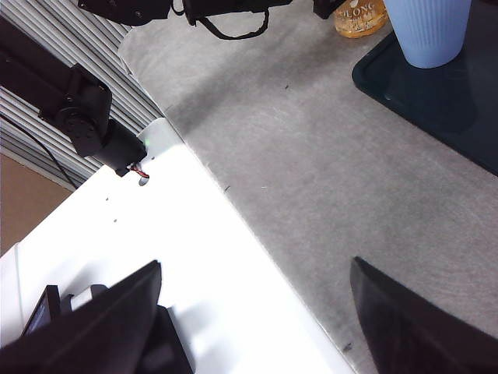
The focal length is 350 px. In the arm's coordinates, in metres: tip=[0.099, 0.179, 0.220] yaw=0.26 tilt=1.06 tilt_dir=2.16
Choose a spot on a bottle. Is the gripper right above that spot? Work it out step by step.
Bottle: pixel (359, 19)
Going straight down, the gripper lands at: (386, 357)
Gap right in the picture ~ 0.049 m, ignoring height (the point only appears left of the landing spot because of the viewpoint)
Gap up in the picture ~ 0.348 m
Picture right, in the arm's axes = (cos(yaw), sin(yaw)) = (cos(0.26), sin(0.26)) = (0.966, 0.257)
Picture up, in the arm's axes = (-sin(yaw), cos(yaw)) = (-0.257, 0.966)
Move = gap right * picture right + gap up * picture up = 0.049 * (0.966, 0.257) + 0.348 * (-0.257, 0.966) = (-0.042, 0.349) m
Goal = tip + move = (0.099, 0.179) + (-0.042, 0.349) = (0.057, 0.528) m
Length of the move = sqrt((-0.042)**2 + 0.349**2) = 0.352 m
Lined up (within 0.02 m)? 0.352 >= 0.02, so no
